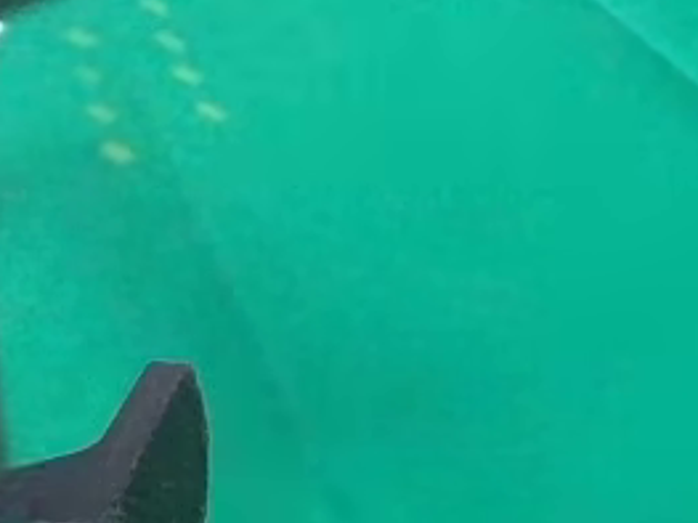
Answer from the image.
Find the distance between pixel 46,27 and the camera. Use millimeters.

1072 mm or so.

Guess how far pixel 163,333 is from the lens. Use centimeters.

74.3 cm, roughly.

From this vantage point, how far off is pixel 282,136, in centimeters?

Its depth is about 84.1 cm.

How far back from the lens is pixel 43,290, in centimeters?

The depth is 81.2 cm.

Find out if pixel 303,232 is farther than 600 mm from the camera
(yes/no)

Yes.

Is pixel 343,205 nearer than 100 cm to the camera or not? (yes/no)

Yes.

